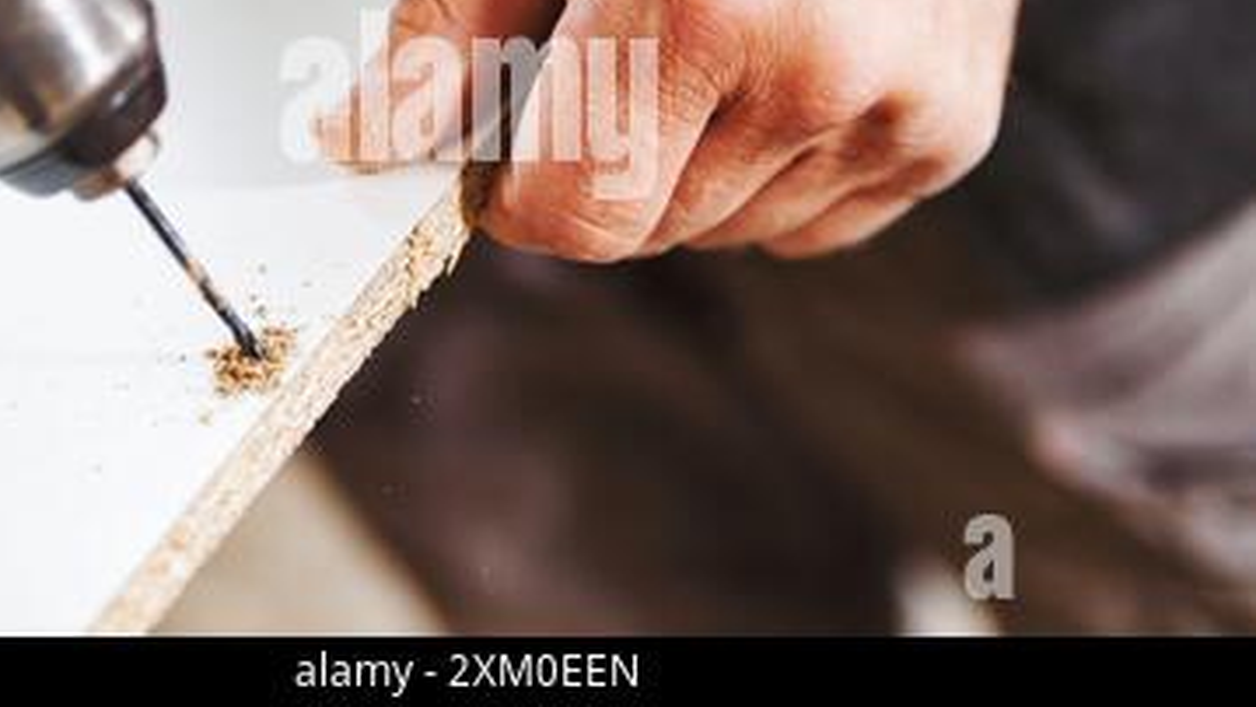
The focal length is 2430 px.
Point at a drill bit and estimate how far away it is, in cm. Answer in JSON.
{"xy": [194, 271], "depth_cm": 47.9}
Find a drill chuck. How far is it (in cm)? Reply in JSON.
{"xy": [5, 15], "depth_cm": 41.7}
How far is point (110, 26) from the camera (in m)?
0.426
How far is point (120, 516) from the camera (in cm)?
45.6
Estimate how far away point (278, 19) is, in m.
0.571
